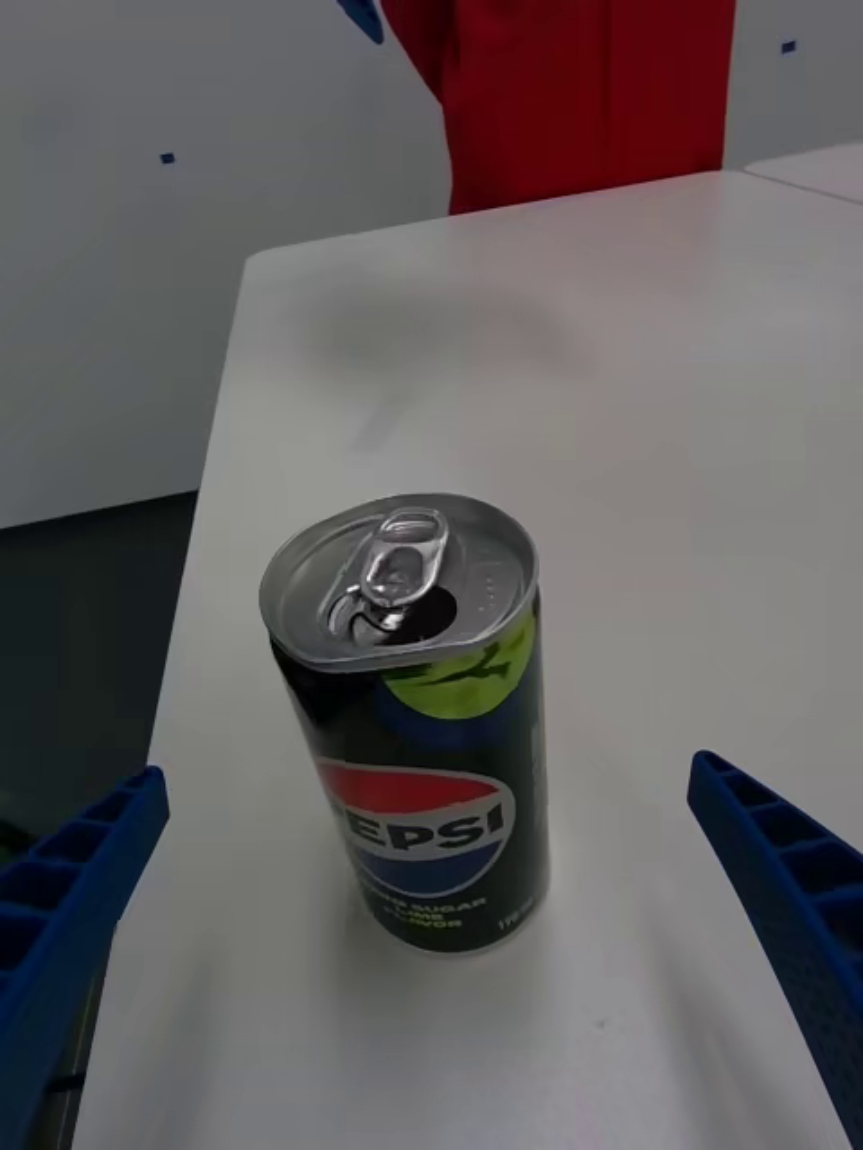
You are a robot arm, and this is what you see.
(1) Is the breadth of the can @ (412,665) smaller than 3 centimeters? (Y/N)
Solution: N
